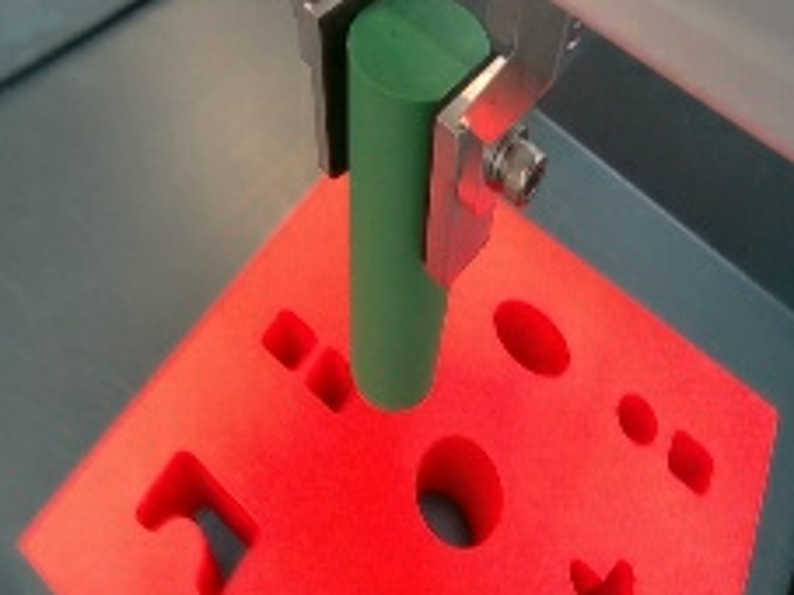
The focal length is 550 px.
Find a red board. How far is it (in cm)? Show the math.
Location: (606, 477)
Endpoints: (108, 437), (749, 548)
Apparent span = sqrt((749 - 108)**2 + (548 - 437)**2) = 651 px
True span ~ 26.1 cm
Depth = focal length * true span / apparent span = 550 * 26.1 / 651 = 22.1 cm
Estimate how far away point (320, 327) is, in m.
0.245
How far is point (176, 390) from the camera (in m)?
0.226
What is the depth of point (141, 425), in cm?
21.9
